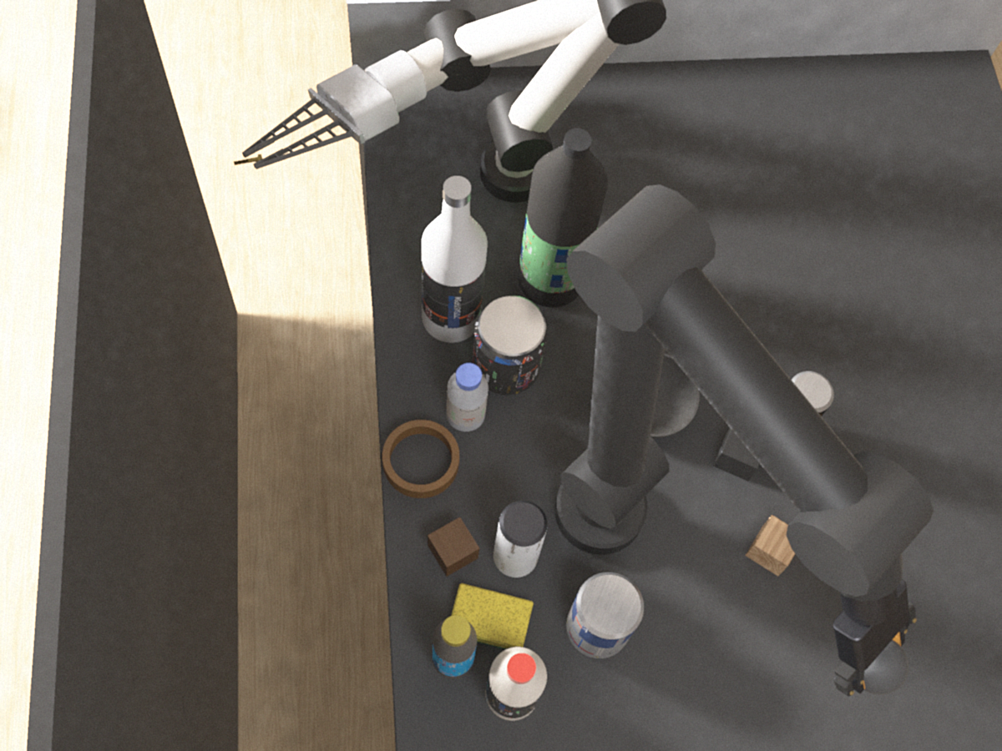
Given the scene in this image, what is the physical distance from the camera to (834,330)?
1.61 meters

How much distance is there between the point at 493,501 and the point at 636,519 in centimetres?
17.6

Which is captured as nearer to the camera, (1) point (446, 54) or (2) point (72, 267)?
(2) point (72, 267)

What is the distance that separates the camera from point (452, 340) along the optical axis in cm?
156.3

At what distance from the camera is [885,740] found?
4.562 feet

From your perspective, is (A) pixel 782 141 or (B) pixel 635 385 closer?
(B) pixel 635 385

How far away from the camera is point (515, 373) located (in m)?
1.48

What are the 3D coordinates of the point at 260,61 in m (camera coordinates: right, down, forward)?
(-0.526, -0.687, 2.663)

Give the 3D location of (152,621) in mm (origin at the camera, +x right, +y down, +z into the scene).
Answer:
(-407, 287, 1421)

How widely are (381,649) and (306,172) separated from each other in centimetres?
101.4

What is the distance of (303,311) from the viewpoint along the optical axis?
2.41 m

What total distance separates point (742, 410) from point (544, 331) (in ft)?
1.63

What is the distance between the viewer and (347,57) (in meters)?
2.68

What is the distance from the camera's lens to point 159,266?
5.230ft

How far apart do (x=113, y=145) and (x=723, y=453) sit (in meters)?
0.79

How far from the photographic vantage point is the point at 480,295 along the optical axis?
1.50 m

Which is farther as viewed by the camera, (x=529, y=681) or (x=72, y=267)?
(x=529, y=681)
